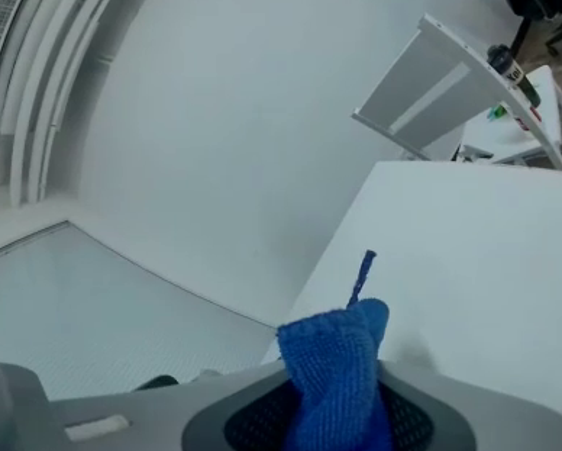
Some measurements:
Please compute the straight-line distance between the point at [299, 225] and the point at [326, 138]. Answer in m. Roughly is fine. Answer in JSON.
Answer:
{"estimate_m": 0.6}
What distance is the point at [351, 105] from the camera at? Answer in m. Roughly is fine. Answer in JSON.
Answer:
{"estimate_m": 1.2}
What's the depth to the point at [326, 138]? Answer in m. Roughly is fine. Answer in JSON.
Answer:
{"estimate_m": 1.3}
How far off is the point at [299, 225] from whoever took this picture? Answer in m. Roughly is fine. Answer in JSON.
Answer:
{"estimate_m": 1.4}
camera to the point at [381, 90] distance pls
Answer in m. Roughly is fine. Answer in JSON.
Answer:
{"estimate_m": 0.5}
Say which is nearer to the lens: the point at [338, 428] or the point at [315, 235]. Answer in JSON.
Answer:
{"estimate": "point at [338, 428]"}
